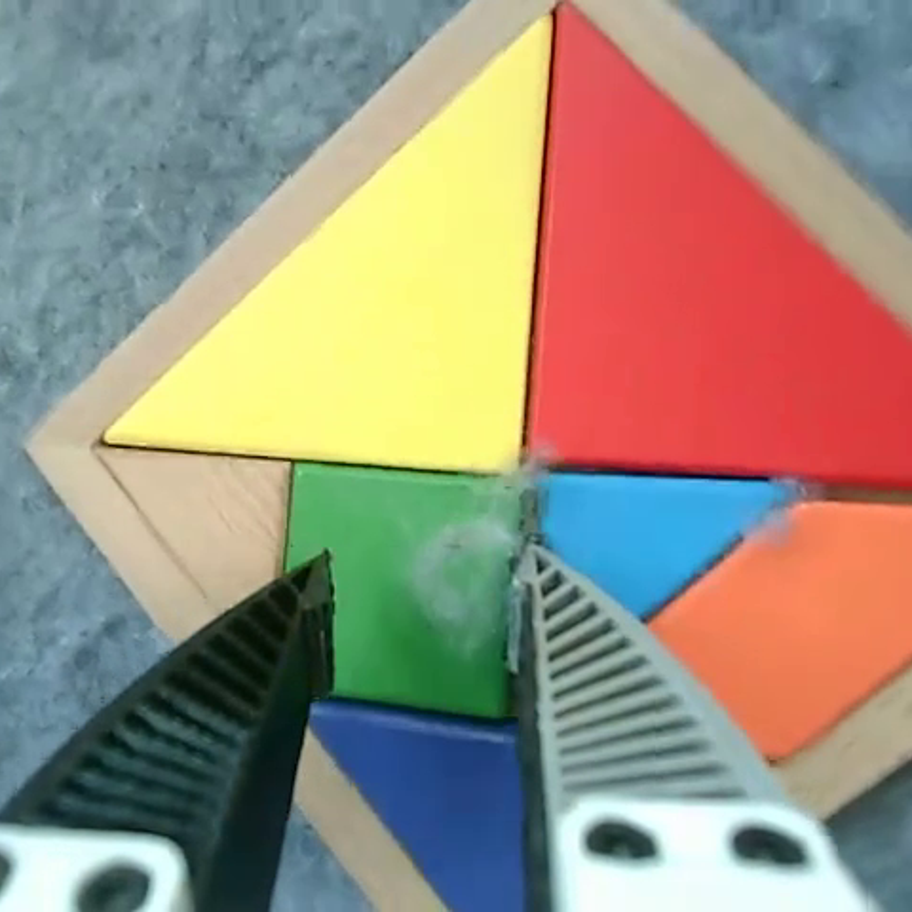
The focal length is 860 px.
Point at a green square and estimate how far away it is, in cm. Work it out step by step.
Position in the image: (394, 551)
Opposite edges: (391, 705), (408, 472)
Size in pixels = √((408 - 391)² + (705 - 472)²) = 234 px
Real size ≈ 3.6 cm
Depth = focal length · real size / size in pixels = 860 · 3.6 / 234 = 13.2 cm
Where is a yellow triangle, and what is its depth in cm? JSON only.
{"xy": [382, 322], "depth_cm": 12.9}
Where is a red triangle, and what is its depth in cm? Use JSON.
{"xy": [705, 303], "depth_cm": 11.8}
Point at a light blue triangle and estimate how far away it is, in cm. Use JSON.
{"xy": [641, 532], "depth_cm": 12.1}
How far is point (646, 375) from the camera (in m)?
0.119
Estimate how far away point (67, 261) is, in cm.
15.2
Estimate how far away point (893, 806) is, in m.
0.120
